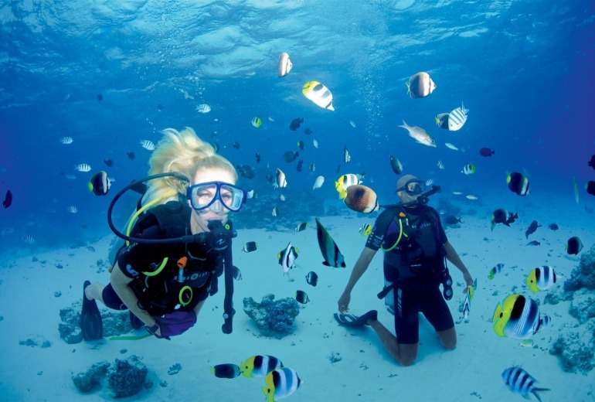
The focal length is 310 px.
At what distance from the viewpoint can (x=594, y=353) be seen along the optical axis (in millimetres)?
5551

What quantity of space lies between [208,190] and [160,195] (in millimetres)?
520

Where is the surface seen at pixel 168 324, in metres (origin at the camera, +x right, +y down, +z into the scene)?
(-1.38, 1.32, 3.31)

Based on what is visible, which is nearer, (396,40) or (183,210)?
(183,210)

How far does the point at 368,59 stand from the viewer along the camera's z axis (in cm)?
2689

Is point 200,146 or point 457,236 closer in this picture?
point 200,146

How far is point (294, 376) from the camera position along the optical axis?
3445 mm

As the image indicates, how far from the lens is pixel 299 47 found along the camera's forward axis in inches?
912

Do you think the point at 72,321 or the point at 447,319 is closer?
the point at 447,319

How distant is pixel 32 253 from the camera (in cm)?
2119

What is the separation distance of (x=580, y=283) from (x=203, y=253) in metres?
9.21

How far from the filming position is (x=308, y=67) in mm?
26906

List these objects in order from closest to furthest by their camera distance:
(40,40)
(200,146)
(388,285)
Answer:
1. (200,146)
2. (388,285)
3. (40,40)

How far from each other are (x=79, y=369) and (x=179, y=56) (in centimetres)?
2174

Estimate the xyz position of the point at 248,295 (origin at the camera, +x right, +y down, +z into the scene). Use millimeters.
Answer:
(-1506, 2905, 9500)

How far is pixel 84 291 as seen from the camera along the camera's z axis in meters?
5.74

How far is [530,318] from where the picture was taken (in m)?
2.87

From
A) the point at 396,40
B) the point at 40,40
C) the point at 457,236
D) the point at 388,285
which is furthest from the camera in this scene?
the point at 396,40

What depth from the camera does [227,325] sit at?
12.0ft

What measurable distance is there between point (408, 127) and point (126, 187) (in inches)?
181

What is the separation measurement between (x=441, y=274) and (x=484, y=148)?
4.72 meters

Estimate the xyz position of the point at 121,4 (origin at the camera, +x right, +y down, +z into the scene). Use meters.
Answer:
(-9.11, -10.20, 16.05)

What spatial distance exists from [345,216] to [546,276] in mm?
19543
